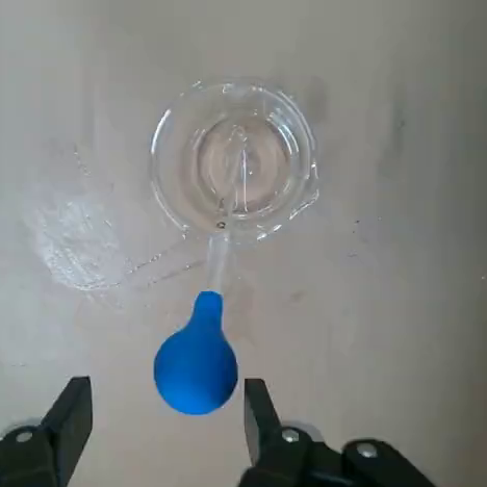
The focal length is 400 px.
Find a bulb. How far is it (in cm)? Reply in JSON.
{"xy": [196, 366], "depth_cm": 14.9}
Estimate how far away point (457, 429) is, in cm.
34.6
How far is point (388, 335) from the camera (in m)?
0.341
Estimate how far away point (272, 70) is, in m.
0.317
